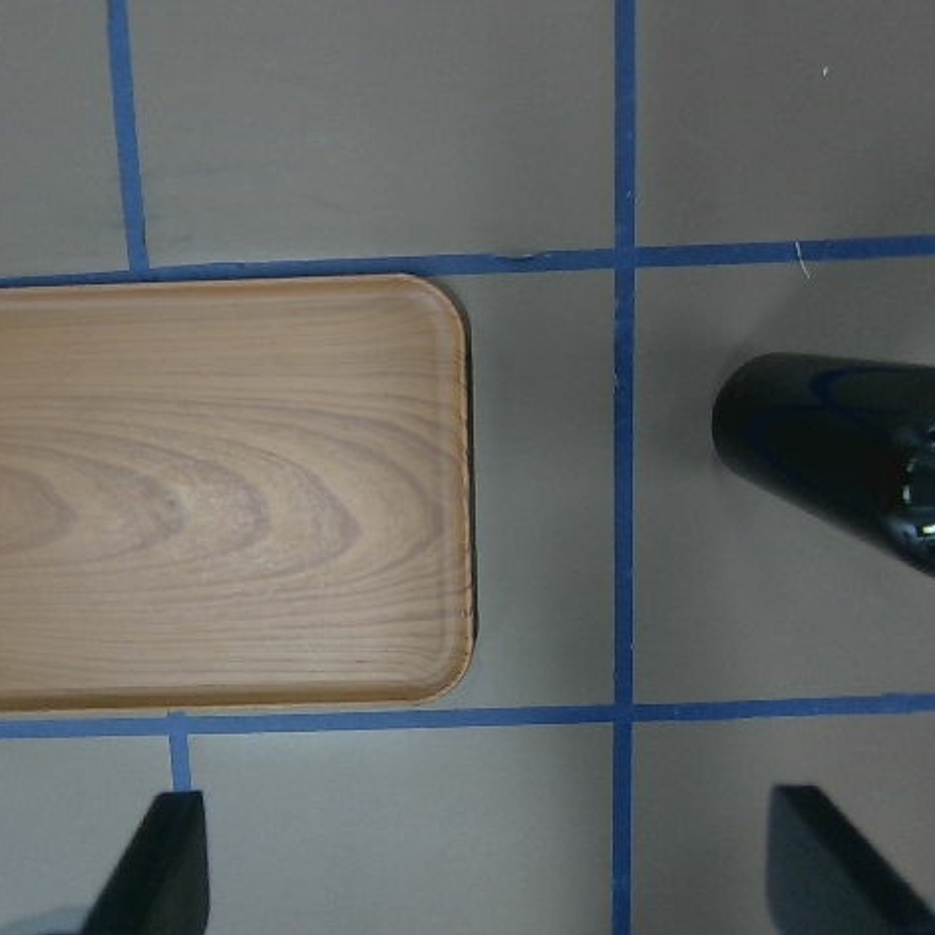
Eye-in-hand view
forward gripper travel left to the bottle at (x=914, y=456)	6 inches
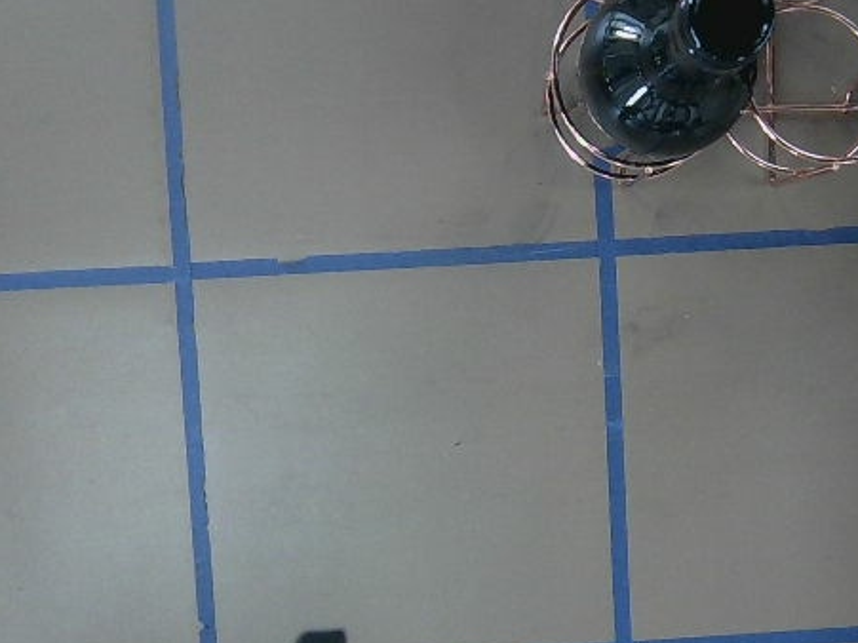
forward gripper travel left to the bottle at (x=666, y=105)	8 inches
